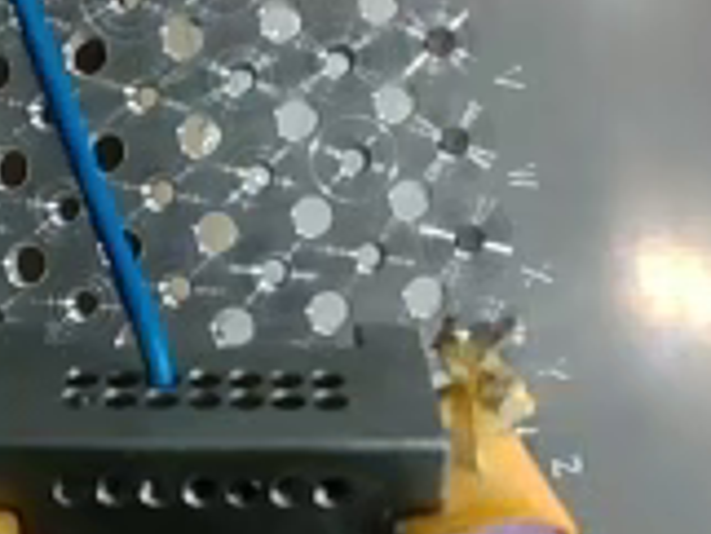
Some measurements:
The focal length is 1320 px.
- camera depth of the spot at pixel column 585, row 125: 27.7 cm
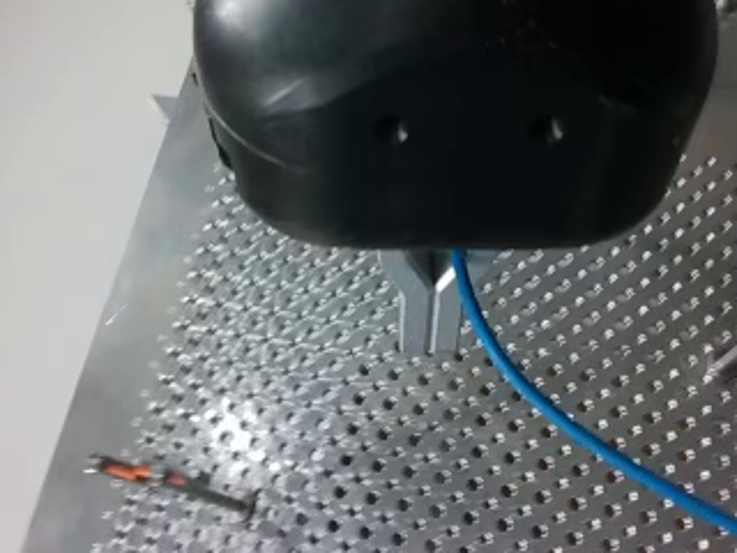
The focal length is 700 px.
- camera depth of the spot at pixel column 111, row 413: 46.7 cm
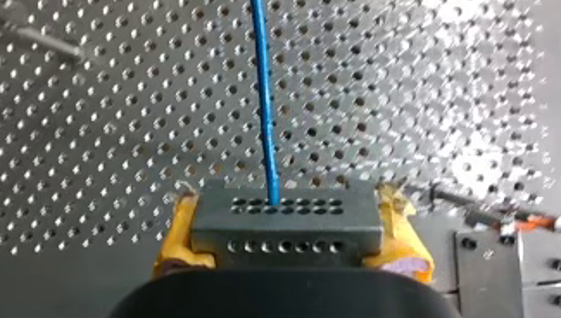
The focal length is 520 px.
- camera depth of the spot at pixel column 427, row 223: 41.6 cm
